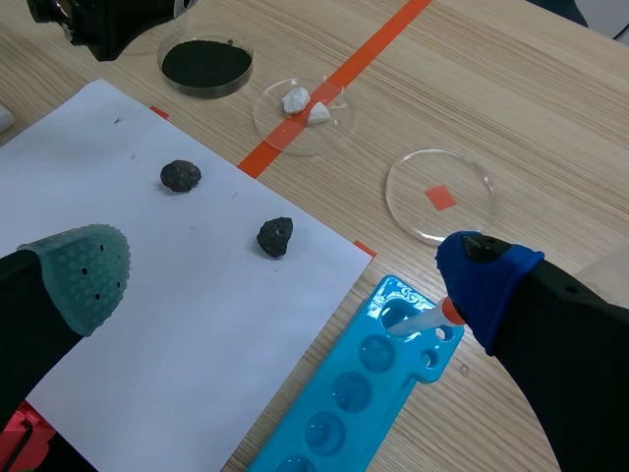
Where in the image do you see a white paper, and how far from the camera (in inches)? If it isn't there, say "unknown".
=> [198, 325], 10.5 inches
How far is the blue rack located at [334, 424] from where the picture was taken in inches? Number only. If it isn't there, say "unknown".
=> 7.2
